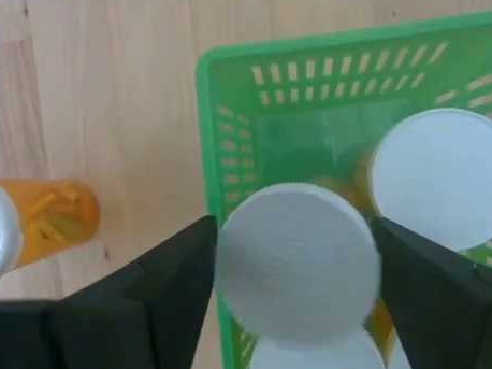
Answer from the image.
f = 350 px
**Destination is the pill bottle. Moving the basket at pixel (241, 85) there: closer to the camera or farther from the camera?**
closer

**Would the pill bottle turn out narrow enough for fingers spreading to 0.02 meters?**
No.

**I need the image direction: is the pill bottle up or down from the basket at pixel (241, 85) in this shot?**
down

